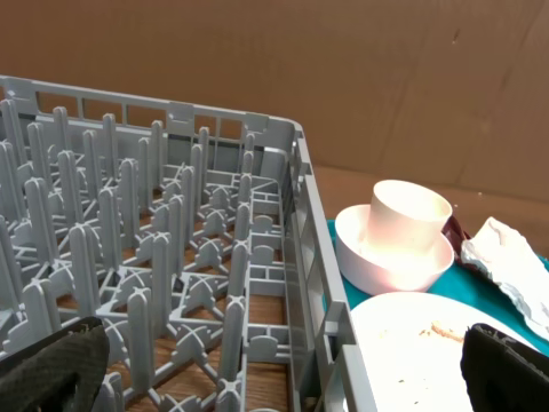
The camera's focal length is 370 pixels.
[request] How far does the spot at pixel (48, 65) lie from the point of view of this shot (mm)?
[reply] 568 mm
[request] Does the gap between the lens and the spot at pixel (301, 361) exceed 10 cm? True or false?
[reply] true
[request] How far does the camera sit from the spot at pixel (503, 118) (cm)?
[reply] 56.8 cm
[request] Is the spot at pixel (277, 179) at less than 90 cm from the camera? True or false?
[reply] true
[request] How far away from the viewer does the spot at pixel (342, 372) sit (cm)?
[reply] 17.1 cm
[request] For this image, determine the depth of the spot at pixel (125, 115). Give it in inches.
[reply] 18.6 in
